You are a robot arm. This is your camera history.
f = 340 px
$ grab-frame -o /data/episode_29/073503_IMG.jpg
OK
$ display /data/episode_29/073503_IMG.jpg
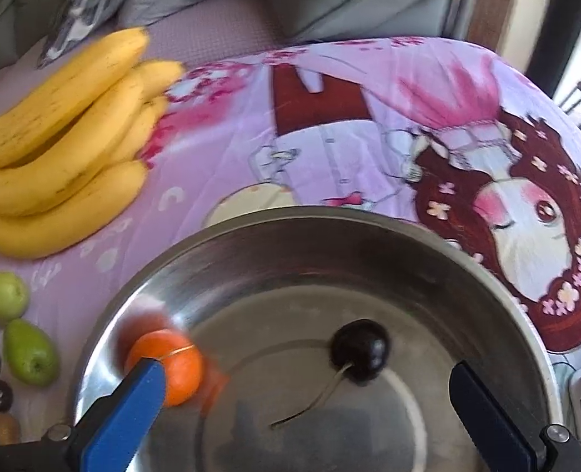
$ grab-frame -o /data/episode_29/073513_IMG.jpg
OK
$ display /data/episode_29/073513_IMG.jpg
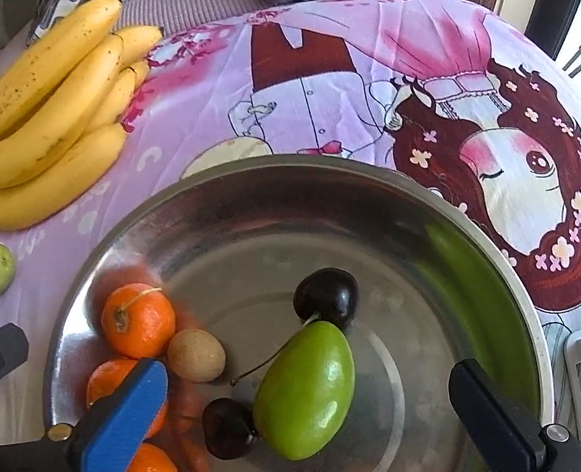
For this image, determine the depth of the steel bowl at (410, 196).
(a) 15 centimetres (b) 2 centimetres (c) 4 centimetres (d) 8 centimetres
a
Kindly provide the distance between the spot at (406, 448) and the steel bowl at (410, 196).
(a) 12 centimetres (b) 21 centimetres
a
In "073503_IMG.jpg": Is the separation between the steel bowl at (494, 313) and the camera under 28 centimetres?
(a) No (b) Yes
b
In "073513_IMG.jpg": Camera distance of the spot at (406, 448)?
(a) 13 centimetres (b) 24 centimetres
a
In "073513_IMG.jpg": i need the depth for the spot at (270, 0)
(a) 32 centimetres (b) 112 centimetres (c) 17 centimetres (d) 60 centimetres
a
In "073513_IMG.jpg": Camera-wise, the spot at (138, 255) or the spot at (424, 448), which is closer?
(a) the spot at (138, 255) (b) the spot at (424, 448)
b
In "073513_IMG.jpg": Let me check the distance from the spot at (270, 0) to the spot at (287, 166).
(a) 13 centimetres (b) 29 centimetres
b
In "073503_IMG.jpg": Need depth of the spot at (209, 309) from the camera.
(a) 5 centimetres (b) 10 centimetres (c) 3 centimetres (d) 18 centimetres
d
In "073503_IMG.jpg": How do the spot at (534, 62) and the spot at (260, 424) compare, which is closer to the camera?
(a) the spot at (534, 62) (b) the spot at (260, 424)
b
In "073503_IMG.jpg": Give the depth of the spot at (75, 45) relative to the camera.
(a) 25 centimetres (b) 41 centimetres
b
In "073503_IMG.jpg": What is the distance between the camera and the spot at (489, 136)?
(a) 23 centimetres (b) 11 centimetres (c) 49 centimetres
a
